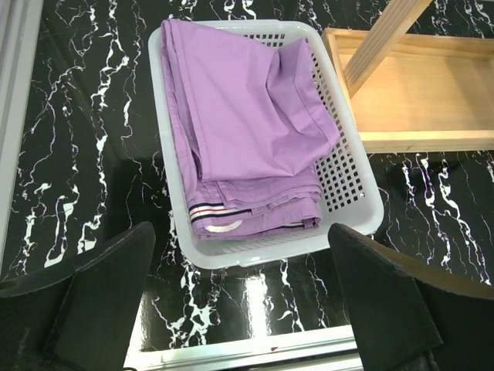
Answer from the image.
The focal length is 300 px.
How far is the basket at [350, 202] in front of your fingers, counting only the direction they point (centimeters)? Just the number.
18.1

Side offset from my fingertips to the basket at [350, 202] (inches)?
right by 5.8

